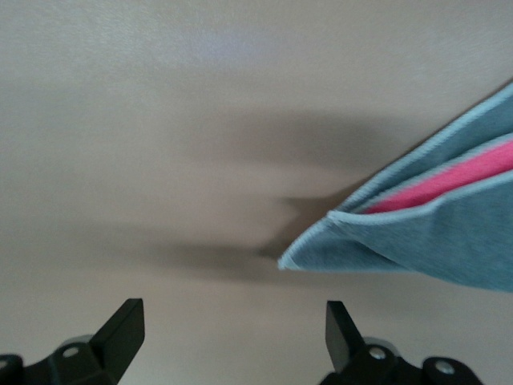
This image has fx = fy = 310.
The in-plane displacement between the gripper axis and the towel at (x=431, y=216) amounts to 4.5 inches to the right and 1.7 inches up.
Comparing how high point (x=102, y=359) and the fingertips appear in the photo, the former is lower.
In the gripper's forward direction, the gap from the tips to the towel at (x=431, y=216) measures 1.0 inches.
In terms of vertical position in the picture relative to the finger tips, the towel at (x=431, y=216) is further up.
